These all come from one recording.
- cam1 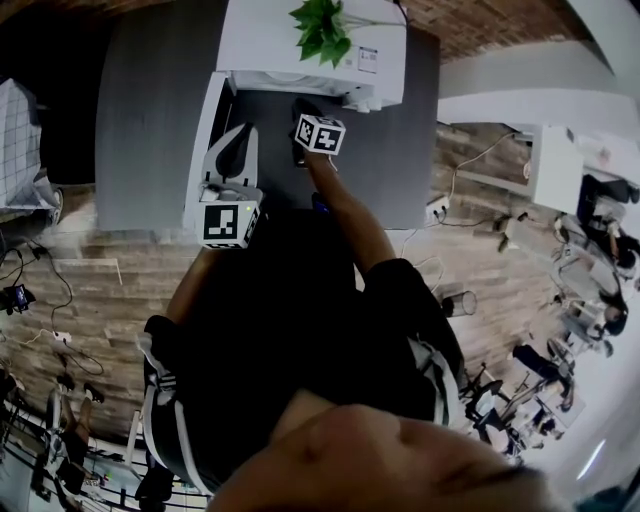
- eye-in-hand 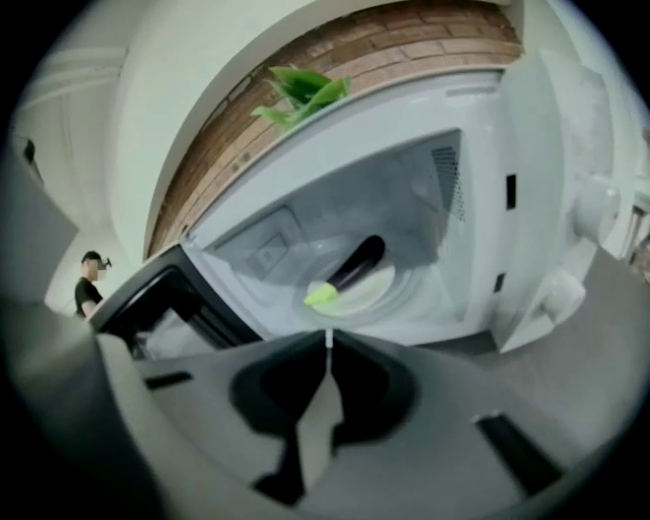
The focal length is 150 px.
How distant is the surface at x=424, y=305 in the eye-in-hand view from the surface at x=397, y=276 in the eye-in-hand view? Around 6.7cm.
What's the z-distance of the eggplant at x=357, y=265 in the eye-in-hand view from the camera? Around 22.6cm.
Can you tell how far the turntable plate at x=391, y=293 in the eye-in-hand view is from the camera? Around 19.9cm.
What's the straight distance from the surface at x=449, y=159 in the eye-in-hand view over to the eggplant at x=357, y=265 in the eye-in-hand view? Around 17.3cm.
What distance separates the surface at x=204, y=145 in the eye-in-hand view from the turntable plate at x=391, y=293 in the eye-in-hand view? Around 82.4cm.
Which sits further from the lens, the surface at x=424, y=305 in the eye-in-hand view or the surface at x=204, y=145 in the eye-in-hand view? The surface at x=204, y=145 in the eye-in-hand view.
